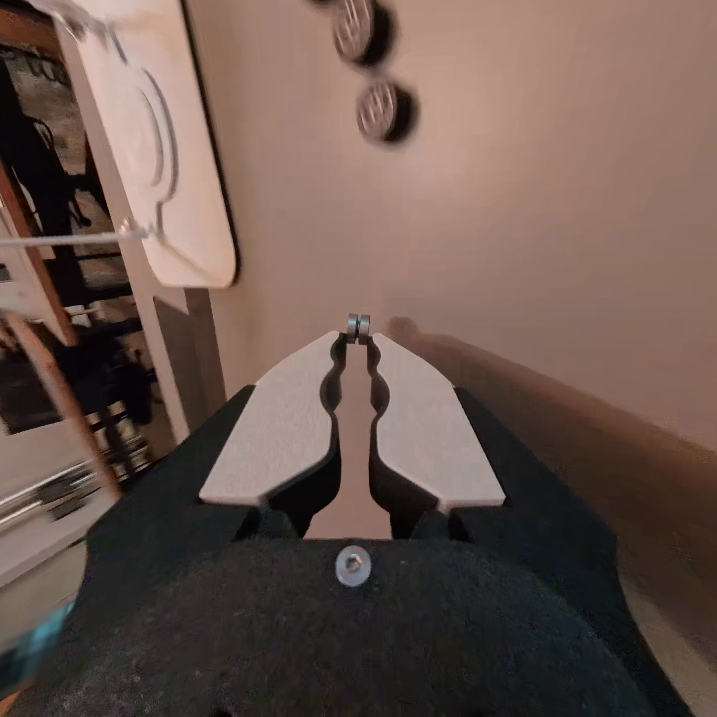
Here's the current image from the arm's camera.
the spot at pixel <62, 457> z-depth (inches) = 153.0
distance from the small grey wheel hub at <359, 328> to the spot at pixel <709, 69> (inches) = 4.8
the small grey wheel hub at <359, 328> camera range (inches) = 5.3
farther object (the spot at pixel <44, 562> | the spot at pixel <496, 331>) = spot at pixel <44, 562>
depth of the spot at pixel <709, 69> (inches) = 2.9
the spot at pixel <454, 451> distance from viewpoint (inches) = 2.9
